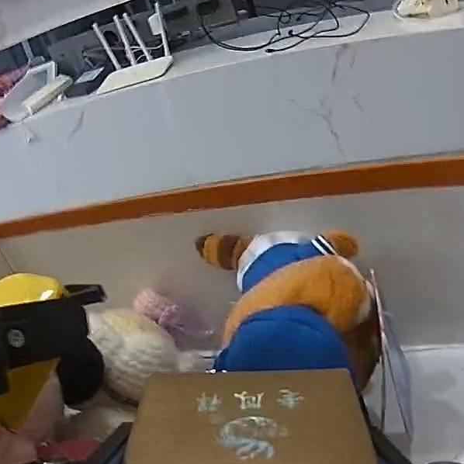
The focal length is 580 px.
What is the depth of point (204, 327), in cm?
33.9
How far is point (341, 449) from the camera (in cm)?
10.2
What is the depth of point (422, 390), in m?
0.301
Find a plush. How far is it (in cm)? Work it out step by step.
Position in the image: (306, 310)
Endpoints: (228, 314), (376, 309)
Span in pixels = √((376 − 228)² + (314 − 309)²) = 148 px
Physical span ≈ 5.2 cm
Distance = focal length × physical span / span in pixels = 580 × 5.2 / 148 = 20.4 cm
